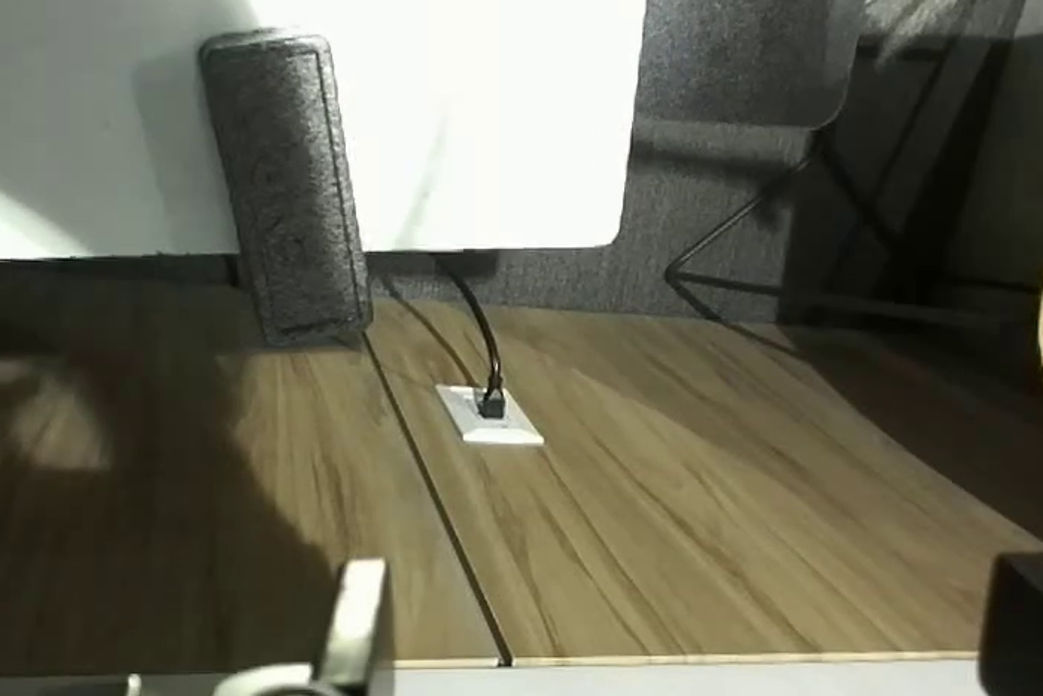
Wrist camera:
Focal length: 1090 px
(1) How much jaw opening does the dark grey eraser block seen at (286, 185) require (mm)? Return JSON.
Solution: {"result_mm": 51}
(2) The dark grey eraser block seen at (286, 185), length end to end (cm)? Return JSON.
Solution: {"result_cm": 12.9}
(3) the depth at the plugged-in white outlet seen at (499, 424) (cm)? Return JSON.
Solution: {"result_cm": 114.5}
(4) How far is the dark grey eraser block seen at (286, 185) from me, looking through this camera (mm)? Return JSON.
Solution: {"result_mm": 455}
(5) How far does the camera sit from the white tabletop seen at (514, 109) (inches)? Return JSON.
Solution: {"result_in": 18.9}
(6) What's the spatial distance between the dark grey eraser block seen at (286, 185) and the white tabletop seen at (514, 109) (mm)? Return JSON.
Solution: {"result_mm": 106}
